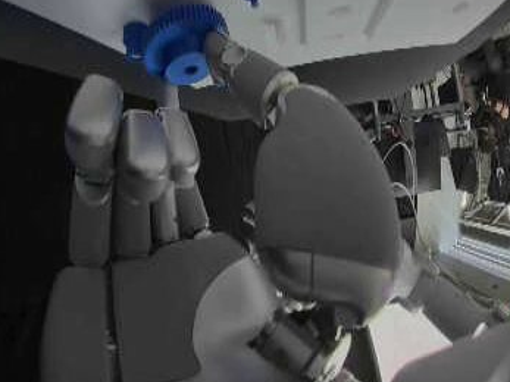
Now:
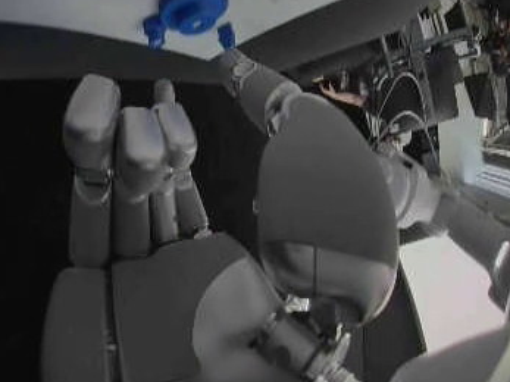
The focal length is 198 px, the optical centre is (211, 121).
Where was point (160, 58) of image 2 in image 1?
[141, 73]
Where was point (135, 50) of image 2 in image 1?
[117, 59]
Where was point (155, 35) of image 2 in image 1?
[135, 48]
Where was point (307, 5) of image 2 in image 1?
[314, 54]
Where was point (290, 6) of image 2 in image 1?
[295, 51]
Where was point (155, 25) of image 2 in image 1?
[136, 36]
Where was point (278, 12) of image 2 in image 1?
[281, 55]
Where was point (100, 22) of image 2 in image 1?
[75, 16]
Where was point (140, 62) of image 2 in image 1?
[122, 73]
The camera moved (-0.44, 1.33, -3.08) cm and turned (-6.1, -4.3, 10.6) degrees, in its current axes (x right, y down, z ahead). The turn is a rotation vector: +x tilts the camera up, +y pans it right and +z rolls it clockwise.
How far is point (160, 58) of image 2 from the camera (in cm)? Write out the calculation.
Match in image 1: (141, 73)
Lens distortion: too large to triangulate
Depth ≈ 28.5 cm
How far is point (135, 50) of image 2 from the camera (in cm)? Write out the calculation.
Match in image 1: (117, 59)
Lens distortion: too large to triangulate
Depth ≈ 23.5 cm
